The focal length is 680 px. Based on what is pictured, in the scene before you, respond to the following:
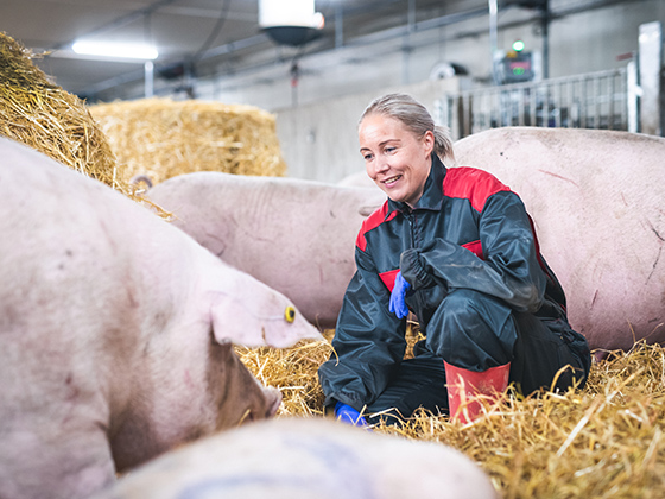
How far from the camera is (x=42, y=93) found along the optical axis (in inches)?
95.9

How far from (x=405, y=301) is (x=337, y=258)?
1.30m

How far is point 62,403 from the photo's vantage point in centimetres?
117

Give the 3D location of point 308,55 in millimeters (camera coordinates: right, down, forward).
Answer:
(-429, -3439, 12026)

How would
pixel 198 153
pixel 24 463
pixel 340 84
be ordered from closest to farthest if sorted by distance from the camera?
pixel 24 463, pixel 198 153, pixel 340 84

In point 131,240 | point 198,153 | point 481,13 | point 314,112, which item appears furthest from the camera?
point 314,112

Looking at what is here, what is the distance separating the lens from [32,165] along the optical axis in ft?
4.20

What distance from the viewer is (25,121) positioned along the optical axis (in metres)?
2.32

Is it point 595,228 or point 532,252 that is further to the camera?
point 595,228

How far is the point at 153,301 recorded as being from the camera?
53.0 inches

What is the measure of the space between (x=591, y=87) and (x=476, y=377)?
7.07 metres

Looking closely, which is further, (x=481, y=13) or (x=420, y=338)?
(x=481, y=13)

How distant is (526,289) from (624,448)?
0.58m

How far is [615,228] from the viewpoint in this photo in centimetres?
278

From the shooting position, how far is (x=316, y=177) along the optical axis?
10827 mm

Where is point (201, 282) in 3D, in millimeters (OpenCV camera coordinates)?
(-273, 68, 1420)

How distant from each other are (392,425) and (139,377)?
2.83ft

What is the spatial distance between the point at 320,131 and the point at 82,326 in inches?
379

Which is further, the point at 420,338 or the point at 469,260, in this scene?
the point at 420,338

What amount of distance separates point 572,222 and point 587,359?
0.81 m

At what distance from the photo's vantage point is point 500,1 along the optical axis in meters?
8.52

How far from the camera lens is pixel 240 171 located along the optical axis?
230 inches

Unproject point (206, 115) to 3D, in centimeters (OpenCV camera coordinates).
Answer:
(-107, -113, 578)
